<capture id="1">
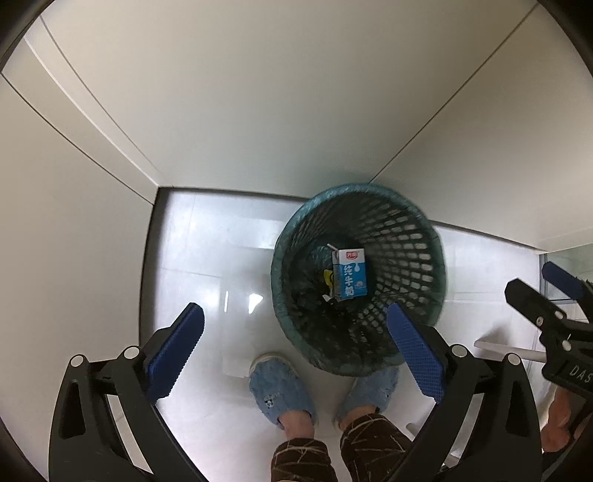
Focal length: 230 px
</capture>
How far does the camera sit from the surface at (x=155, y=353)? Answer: around 0.063 meters
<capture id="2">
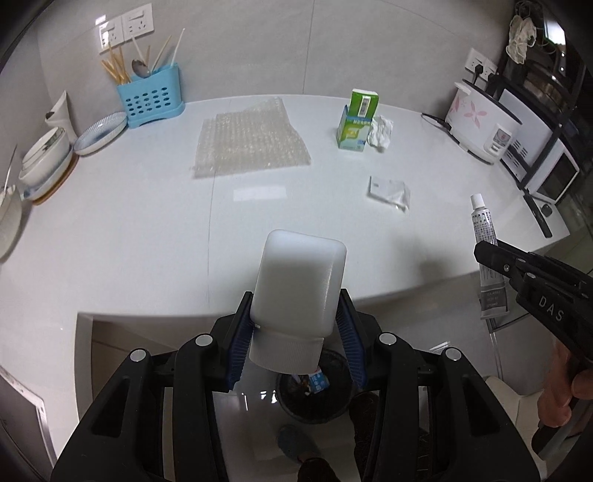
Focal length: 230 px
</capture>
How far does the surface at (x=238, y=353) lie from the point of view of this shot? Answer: around 0.079 meters
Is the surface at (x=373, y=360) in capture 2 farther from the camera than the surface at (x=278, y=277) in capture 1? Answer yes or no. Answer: no
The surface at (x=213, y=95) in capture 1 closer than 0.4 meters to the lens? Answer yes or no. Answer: yes
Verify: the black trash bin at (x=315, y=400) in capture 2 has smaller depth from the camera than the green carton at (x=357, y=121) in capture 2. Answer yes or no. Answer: no
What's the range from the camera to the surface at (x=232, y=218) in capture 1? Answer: around 0.545 meters
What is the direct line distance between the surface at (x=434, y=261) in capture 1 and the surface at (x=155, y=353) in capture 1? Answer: around 0.381 meters
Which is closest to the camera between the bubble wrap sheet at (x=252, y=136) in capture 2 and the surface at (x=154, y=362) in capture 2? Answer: the surface at (x=154, y=362) in capture 2
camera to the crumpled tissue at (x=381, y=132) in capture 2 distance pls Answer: around 0.383 meters
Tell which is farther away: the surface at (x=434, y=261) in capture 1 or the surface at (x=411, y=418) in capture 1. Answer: the surface at (x=411, y=418) in capture 1
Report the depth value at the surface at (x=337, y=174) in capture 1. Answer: around 0.345 meters
